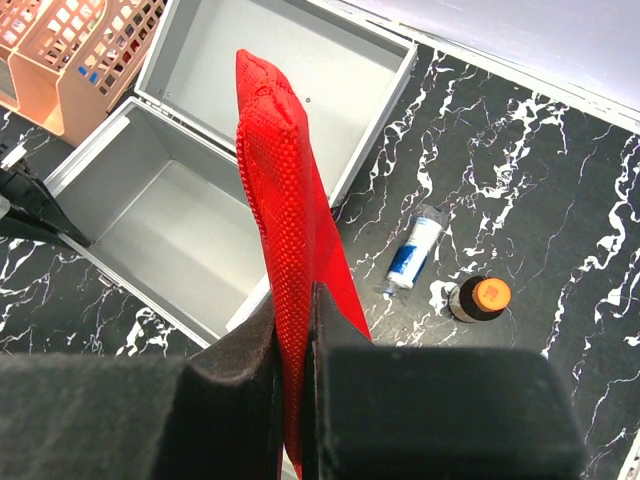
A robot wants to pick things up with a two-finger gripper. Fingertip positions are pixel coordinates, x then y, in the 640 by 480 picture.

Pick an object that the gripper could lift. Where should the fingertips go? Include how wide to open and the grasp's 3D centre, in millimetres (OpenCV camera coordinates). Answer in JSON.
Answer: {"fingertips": [[396, 237], [437, 257]], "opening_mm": 51, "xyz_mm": [112, 4, 459]}

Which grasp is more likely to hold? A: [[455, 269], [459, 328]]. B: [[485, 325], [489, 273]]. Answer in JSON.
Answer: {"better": "B", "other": "slips"}

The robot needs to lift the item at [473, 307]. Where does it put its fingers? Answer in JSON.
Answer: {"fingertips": [[480, 269], [484, 328]]}

